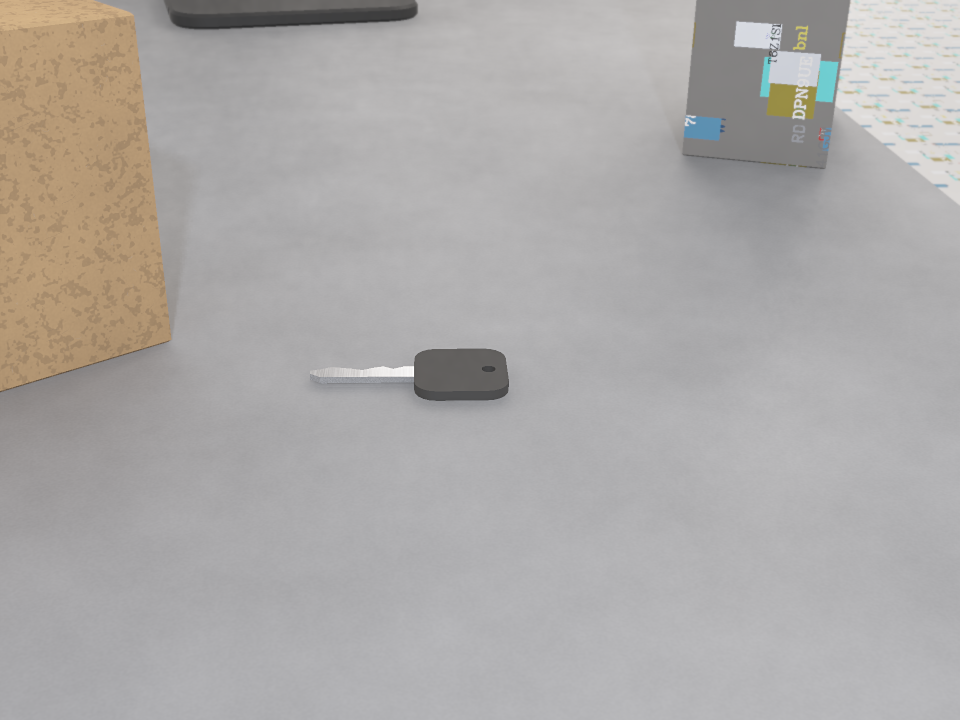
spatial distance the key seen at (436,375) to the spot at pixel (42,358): 11.0 centimeters
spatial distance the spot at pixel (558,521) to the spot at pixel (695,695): 6.1 centimeters
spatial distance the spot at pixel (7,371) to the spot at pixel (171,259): 10.1 centimeters
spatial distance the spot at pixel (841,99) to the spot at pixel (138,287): 308.1 centimeters
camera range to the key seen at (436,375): 33.2 centimeters
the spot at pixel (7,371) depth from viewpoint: 32.4 centimeters
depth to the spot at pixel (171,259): 41.5 centimeters
